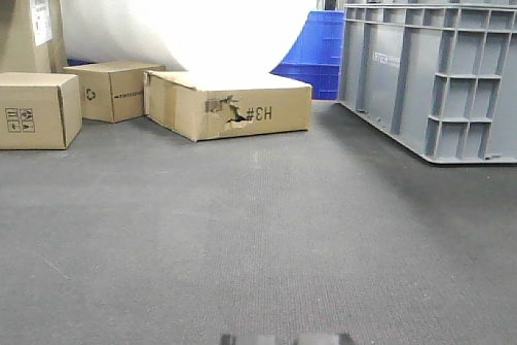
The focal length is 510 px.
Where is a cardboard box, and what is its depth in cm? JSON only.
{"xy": [201, 107], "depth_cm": 84.7}
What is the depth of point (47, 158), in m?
0.74
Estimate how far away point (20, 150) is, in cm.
76.4
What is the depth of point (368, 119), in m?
1.01
